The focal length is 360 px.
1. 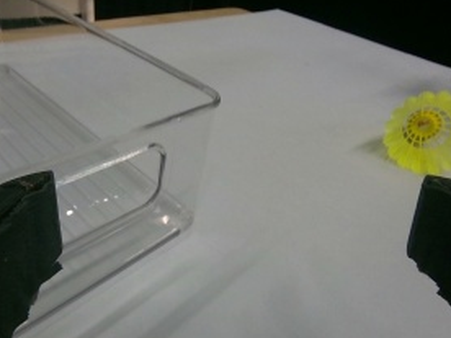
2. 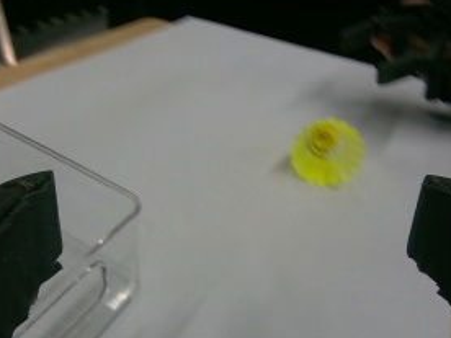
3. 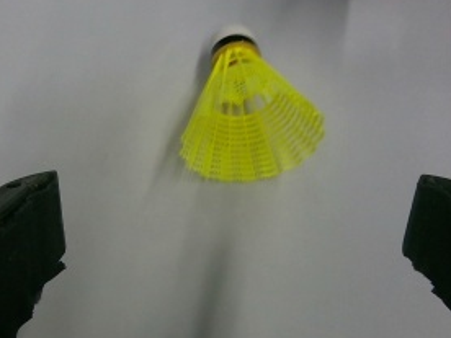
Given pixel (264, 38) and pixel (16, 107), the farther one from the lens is pixel (264, 38).
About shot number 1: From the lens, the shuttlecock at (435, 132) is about 29.0 centimeters away.
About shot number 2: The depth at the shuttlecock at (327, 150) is 34.0 centimeters.
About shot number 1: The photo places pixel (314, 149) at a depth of 29.8 centimeters.
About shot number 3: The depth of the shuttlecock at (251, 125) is 19.5 centimeters.
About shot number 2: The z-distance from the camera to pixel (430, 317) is 25.2 centimeters.
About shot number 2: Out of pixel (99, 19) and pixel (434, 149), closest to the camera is pixel (434, 149).
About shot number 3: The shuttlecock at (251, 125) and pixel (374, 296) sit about 10.9 centimeters from each other.
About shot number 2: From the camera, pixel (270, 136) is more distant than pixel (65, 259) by 16.3 centimeters.
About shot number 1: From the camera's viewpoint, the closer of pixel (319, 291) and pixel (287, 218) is pixel (319, 291).
